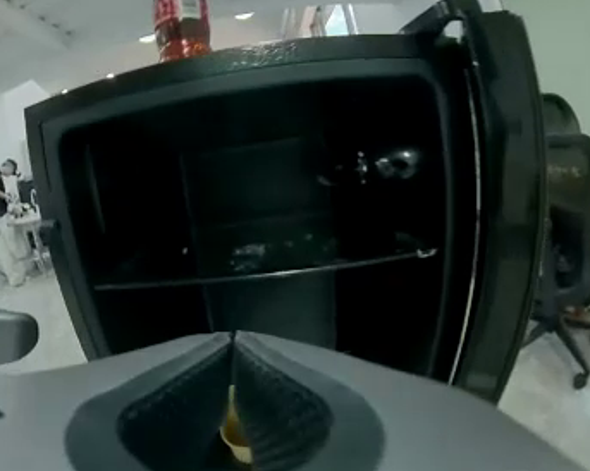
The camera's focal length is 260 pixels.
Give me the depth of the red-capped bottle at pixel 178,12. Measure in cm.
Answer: Approx. 17.2cm
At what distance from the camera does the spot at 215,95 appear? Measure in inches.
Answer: Approx. 6.6in
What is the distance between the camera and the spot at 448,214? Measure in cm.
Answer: Approx. 22.2cm
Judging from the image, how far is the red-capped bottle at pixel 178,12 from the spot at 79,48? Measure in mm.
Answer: Approx. 3267mm
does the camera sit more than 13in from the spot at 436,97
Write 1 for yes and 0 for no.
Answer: 0
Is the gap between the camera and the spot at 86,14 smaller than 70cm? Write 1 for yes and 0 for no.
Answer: 0
